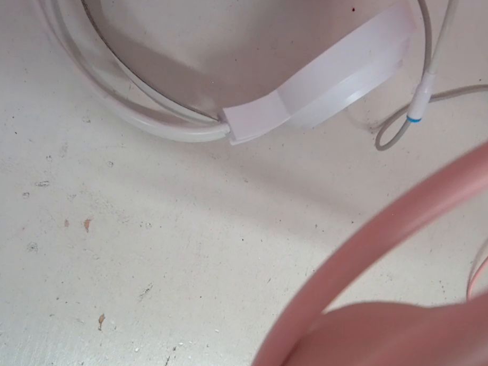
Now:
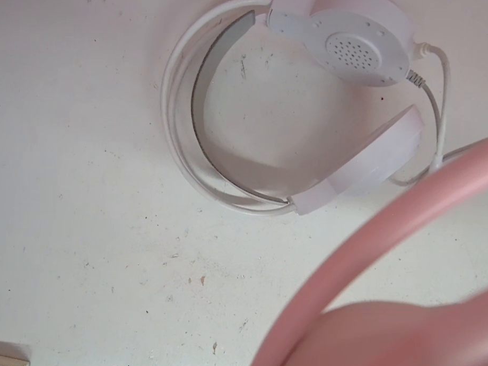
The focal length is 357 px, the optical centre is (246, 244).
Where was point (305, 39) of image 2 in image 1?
out of view
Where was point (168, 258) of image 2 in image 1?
[33, 187]
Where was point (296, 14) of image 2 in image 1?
out of view
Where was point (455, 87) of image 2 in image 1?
[437, 16]
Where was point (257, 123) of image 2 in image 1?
[184, 5]
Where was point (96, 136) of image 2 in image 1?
out of view
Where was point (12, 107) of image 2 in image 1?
out of view
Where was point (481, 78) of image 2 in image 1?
[465, 12]
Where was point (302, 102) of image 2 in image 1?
out of view
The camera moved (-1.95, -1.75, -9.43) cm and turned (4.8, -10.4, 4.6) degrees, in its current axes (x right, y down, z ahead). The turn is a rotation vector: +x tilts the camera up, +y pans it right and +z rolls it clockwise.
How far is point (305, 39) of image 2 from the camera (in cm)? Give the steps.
In image 1: out of view, so can't triangulate
Depth by eye ≈ 32.9 cm
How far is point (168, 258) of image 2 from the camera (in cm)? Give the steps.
In image 1: (33, 187)
Lens distortion: small
Corrected for the turn = (33, 187) rotated by (-4.8, 10.4, -4.6) degrees = (112, 234)
Parallax in x = 112 - 168 = -56 px
Pixels from centre = 112 - 246 = -134 px
Depth = (focal length · move right - pixels from centre · move ahead) / parallax = (357 · (-1.95) - (-134) · (-9.43)) / (-56) = (-696.15 - 1263.62) / (-56) = -1959.77 / (-56) = 35.0 cm
